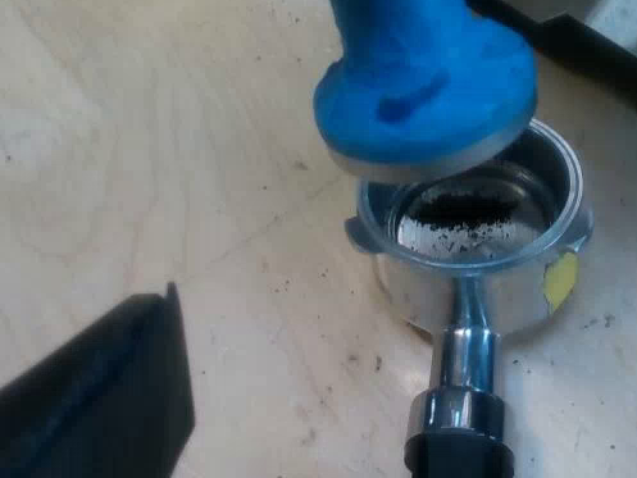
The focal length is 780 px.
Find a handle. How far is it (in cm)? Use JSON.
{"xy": [451, 453], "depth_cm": 17.4}
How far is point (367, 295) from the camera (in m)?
0.229
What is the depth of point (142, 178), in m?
0.262
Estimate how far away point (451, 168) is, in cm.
16.2
